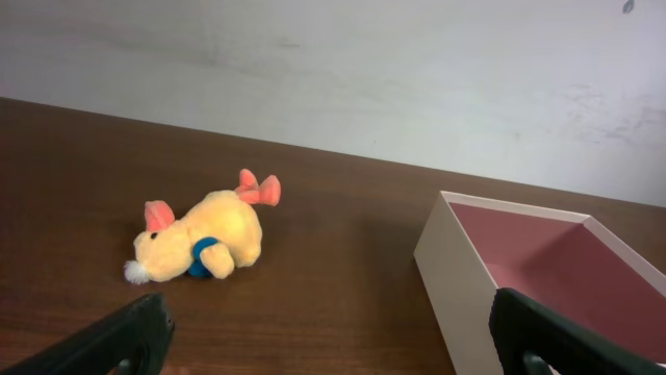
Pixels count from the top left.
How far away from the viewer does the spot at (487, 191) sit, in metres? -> Depth: 0.621 m.
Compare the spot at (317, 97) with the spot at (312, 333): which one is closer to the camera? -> That would be the spot at (312, 333).
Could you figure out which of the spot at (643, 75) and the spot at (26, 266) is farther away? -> The farther one is the spot at (643, 75).
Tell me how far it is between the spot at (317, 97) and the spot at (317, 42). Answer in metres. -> It's about 0.088 m.
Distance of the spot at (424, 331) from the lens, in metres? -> Close to 0.313 m.
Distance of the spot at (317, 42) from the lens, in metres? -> Depth: 0.535 m.
